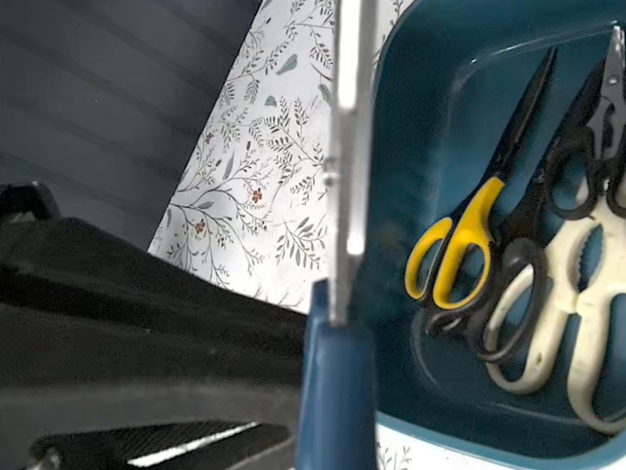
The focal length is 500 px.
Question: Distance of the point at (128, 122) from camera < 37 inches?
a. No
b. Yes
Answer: b

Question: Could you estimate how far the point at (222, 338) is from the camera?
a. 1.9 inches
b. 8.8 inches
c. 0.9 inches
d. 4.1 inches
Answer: d

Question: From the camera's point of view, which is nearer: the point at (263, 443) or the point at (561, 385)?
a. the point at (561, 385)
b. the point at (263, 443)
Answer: b

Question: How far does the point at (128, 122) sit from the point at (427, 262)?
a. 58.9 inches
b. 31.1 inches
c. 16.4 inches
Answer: c

